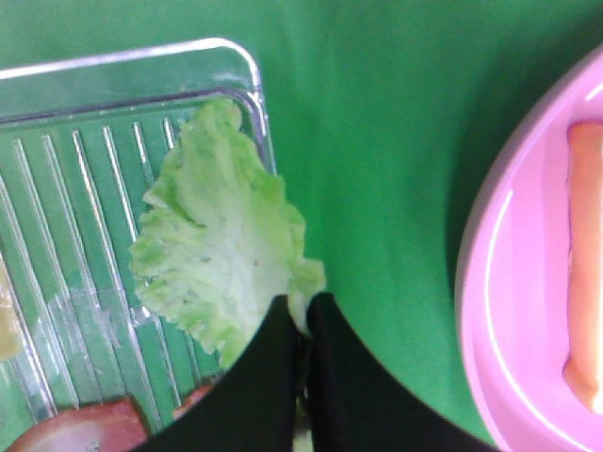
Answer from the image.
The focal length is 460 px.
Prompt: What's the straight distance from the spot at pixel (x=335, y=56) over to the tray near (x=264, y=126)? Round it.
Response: 0.03 meters

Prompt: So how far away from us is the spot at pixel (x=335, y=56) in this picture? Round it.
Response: 0.16 meters

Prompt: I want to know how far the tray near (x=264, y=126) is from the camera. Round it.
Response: 0.17 meters

